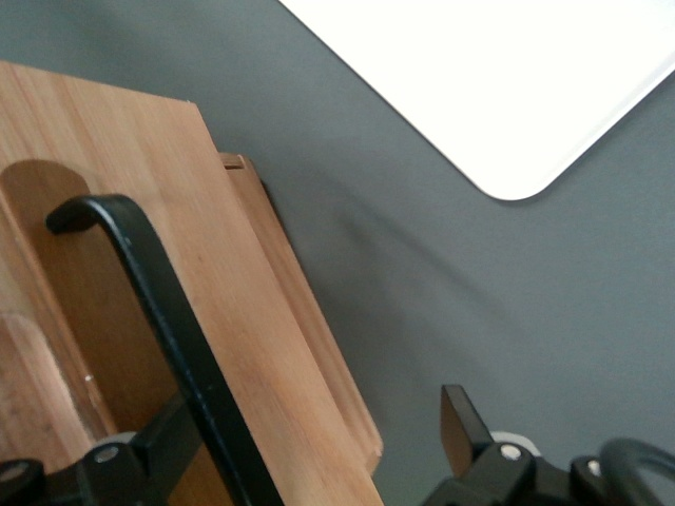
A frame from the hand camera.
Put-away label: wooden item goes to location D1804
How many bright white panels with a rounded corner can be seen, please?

There is one bright white panel.

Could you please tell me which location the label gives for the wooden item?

Location D1804

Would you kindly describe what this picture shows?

A tilted close-up shows a light wooden object with a curved black bar across it, a bright white panel with a rounded corner, a plain grey surface, and dark gripper parts along the bottom edge.

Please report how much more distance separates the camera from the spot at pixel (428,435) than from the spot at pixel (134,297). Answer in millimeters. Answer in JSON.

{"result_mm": 254}

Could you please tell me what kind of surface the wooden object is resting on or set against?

The wooden object is against a plain grey surface.

